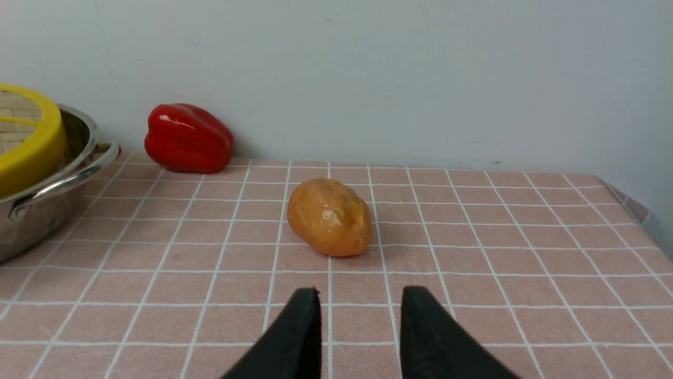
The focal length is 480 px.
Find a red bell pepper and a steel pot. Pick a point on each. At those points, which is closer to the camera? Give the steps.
Red bell pepper: pixel (187, 138), depth ~ 52.7 cm
Steel pot: pixel (38, 208), depth ~ 38.6 cm
Comparison: 38.6 < 52.7
Answer: steel pot
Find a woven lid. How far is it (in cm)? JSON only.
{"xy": [19, 109], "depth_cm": 44.0}
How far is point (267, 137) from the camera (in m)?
0.59
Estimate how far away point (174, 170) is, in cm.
55.4
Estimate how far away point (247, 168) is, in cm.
57.2
